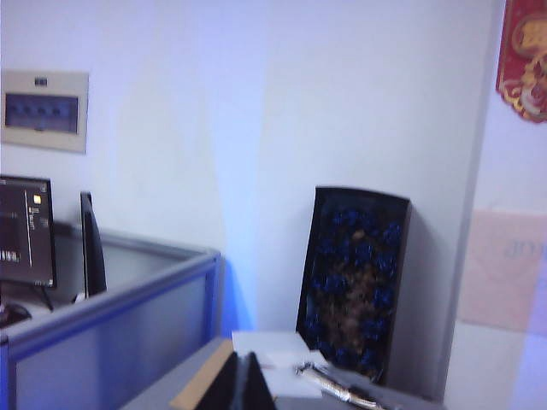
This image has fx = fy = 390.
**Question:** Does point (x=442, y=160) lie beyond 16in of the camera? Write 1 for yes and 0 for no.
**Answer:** 1

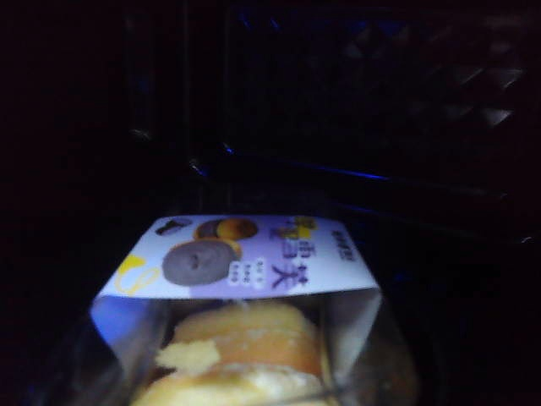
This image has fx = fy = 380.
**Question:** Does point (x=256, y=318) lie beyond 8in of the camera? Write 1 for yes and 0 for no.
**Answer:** 0

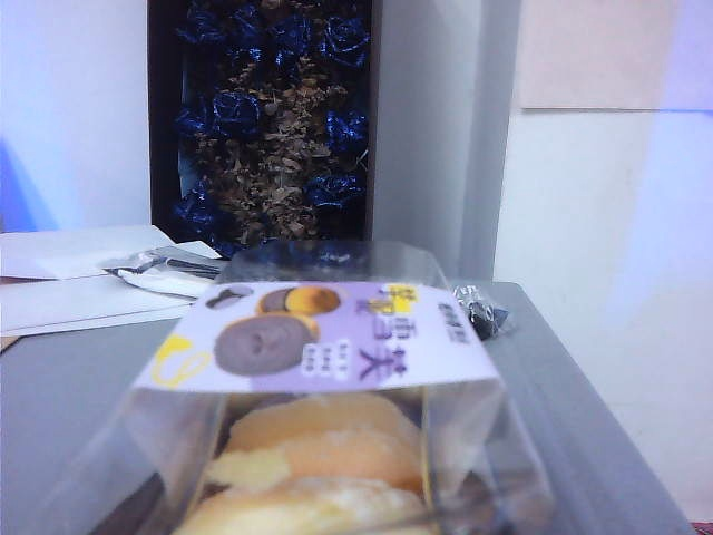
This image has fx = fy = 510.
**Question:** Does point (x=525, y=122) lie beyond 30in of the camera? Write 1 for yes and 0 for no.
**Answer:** 0

